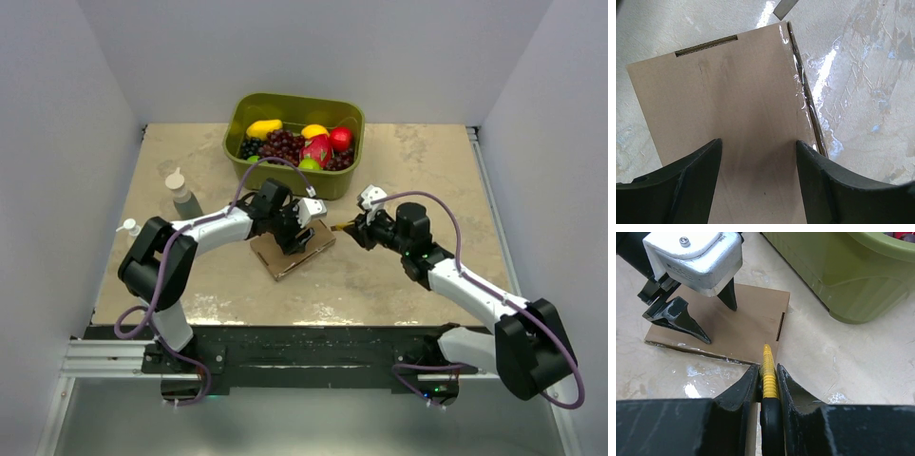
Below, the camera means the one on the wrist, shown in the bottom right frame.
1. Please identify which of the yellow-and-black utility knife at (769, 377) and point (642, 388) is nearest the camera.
That would be the yellow-and-black utility knife at (769, 377).
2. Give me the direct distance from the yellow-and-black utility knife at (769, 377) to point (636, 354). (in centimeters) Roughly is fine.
29 cm
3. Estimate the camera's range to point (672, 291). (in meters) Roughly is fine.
Around 0.19 m.
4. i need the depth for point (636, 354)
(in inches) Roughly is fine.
Estimated at 12 in.
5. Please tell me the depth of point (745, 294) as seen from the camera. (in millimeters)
Looks like 298 mm.
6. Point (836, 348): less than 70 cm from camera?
Yes.
